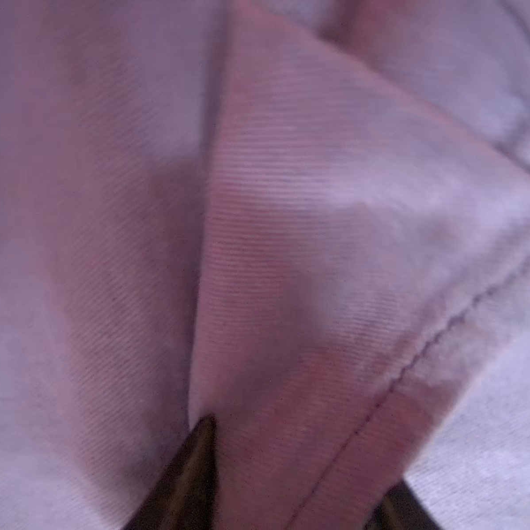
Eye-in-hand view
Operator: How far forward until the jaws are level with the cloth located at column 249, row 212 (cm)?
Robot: ~1.5 centimeters
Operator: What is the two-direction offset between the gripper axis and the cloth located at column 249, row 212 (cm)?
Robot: left 0.8 centimeters, then up 6.3 centimeters
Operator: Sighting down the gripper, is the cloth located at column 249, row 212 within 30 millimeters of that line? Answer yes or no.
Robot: no
